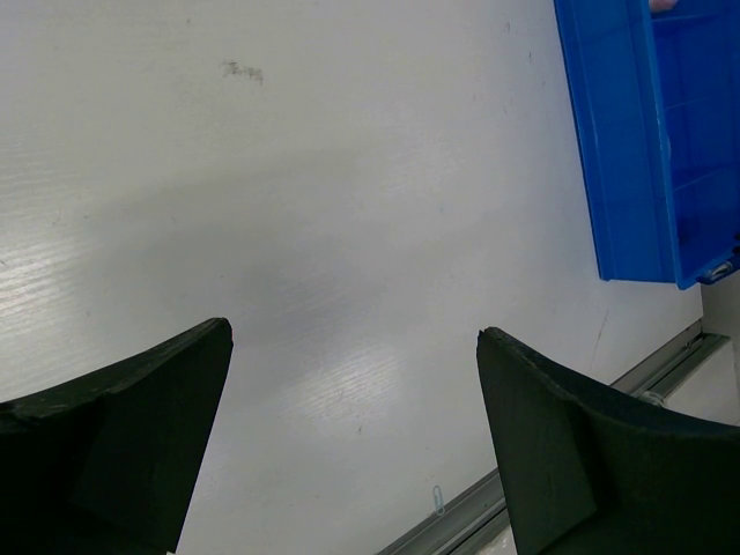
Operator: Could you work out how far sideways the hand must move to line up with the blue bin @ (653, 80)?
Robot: right: 25 centimetres
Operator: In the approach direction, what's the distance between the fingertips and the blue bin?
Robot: around 31 centimetres
